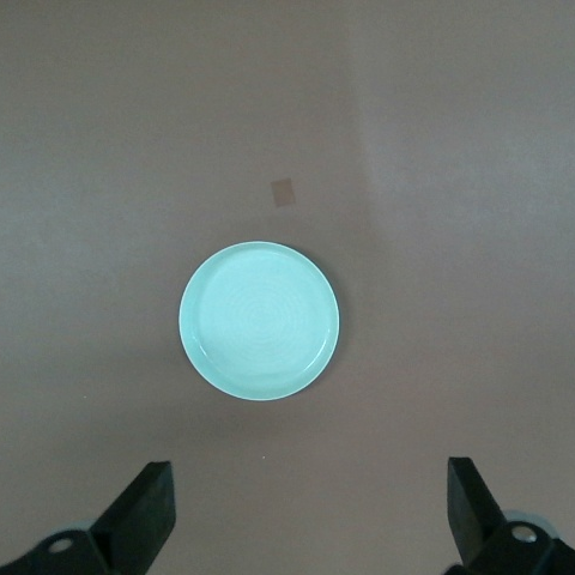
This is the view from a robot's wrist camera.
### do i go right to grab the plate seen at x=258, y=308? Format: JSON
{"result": false}

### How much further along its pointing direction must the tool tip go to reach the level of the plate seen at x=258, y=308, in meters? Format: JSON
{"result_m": 0.39}

